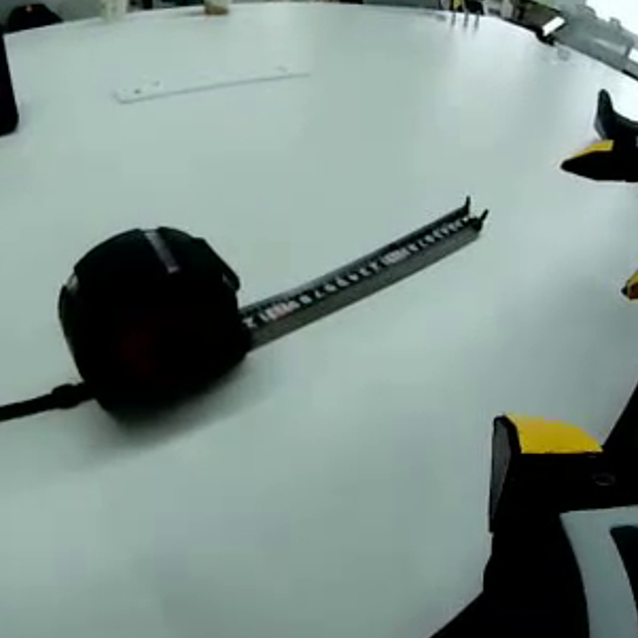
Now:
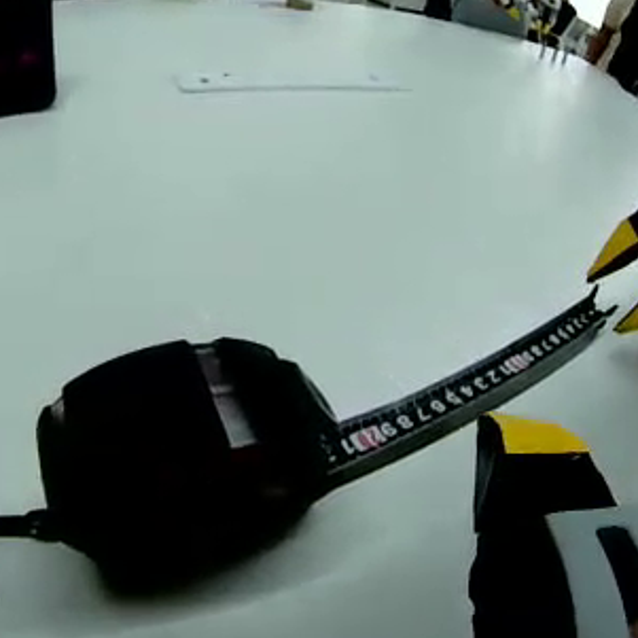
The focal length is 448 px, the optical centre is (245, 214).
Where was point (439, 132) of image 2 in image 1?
[340, 103]
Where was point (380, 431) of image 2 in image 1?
[287, 306]
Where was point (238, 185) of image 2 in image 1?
[172, 166]
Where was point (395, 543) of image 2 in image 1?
[311, 383]
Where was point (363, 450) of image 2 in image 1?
[275, 318]
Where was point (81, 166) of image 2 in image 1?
[49, 169]
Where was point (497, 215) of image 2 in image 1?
[386, 160]
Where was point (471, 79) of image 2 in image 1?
[376, 54]
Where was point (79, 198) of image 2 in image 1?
[53, 192]
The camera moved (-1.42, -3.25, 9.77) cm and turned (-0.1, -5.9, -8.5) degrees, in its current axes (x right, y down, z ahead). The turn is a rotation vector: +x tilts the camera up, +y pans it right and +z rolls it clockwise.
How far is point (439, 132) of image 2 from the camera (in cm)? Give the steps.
Match in image 1: (340, 103)
Lens distortion: too large to triangulate
Depth ≈ 47.6 cm
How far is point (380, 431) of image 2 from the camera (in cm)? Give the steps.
Match in image 1: (287, 306)
Lens distortion: too large to triangulate
Depth ≈ 17.4 cm
